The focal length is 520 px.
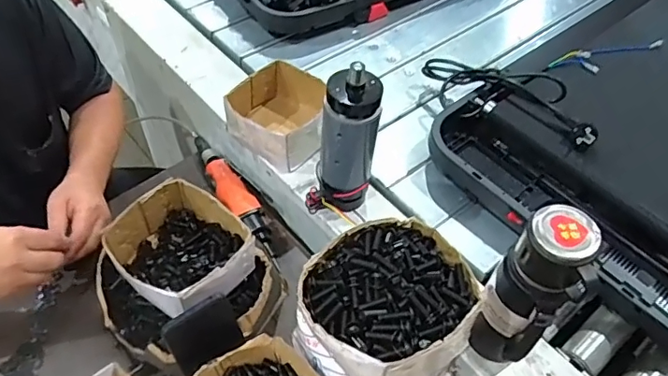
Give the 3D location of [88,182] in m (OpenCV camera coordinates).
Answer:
(-0.369, -0.008, 0.785)

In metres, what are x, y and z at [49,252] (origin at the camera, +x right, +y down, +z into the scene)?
(-0.355, 0.080, 0.651)

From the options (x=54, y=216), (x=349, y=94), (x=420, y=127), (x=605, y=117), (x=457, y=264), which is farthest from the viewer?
(x=605, y=117)

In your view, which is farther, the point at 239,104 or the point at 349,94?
the point at 239,104

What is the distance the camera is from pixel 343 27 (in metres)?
1.036

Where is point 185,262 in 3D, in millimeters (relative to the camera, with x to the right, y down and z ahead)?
(-188, 94, 663)

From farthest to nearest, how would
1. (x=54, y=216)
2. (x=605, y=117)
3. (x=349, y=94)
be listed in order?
(x=605, y=117) > (x=54, y=216) > (x=349, y=94)

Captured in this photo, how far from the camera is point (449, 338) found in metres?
0.464

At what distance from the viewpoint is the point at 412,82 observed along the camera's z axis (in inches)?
37.13

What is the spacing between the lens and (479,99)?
83.3 cm

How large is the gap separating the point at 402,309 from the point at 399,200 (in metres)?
0.342

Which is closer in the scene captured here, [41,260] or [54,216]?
[41,260]

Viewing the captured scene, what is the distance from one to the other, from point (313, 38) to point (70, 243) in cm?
58.6

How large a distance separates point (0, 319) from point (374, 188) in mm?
606

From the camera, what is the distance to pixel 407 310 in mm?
470

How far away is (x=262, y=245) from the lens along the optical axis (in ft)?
2.430

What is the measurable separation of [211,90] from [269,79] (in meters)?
0.122

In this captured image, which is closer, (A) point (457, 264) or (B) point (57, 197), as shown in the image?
(A) point (457, 264)

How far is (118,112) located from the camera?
93.8cm

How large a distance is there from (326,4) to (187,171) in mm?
411

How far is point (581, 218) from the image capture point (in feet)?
1.581

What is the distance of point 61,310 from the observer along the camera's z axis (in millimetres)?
735

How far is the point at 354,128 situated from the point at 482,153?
0.272 metres
